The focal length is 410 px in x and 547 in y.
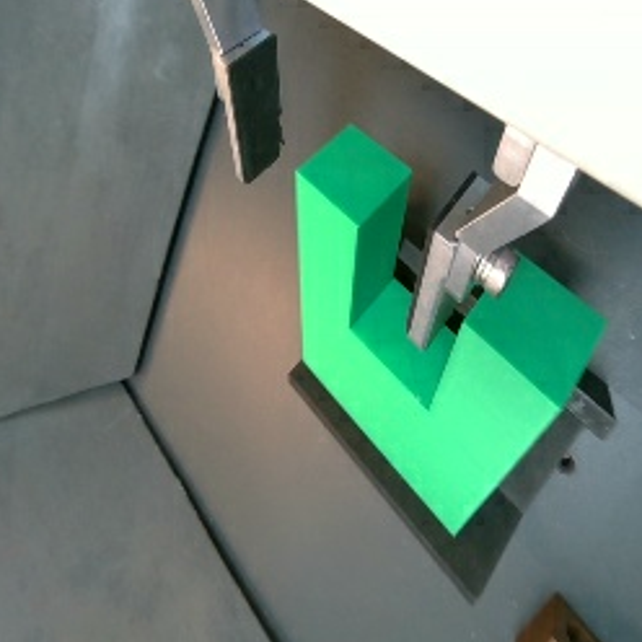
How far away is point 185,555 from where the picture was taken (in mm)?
306

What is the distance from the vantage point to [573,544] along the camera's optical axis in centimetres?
18.7

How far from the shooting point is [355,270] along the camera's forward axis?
0.146 meters

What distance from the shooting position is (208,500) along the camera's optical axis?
1.047 feet

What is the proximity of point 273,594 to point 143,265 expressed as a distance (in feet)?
0.695

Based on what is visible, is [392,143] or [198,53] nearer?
[392,143]

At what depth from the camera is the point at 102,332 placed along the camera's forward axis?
0.334m

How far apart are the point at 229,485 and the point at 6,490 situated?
19.7cm

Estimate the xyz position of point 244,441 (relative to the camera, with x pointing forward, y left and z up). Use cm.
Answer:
(29.4, 5.6, -6.6)

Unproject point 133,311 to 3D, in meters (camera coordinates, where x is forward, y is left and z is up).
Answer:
(0.331, 0.156, 0.006)

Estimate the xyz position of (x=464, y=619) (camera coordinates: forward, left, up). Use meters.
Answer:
(0.216, -0.077, -0.120)

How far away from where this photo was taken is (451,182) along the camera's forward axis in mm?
206

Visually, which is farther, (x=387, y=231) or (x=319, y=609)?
(x=319, y=609)

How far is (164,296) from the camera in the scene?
13.13 inches

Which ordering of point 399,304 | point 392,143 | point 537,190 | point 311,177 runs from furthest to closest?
point 392,143 → point 399,304 → point 311,177 → point 537,190

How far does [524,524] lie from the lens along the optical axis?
198 millimetres

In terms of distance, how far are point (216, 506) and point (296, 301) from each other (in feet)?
0.478

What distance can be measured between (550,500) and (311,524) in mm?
141

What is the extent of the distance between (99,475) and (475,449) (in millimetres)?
314

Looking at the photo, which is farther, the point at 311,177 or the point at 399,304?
the point at 399,304

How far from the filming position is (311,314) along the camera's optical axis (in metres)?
0.189

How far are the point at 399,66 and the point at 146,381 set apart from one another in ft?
0.919

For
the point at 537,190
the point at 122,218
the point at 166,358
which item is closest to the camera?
the point at 537,190
